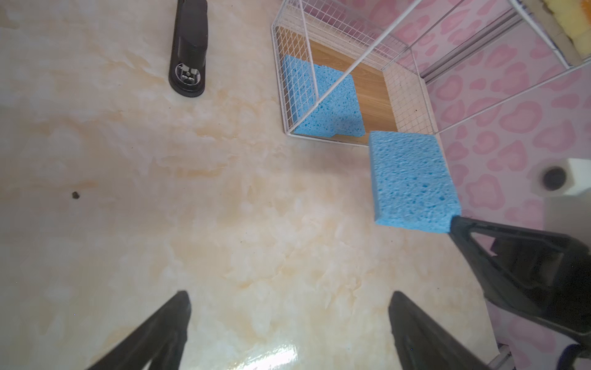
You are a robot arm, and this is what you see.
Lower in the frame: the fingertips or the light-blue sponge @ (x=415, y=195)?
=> The fingertips.
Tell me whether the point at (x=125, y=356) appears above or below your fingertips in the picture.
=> Below.
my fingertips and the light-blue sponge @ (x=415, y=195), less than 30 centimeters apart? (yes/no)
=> Yes.
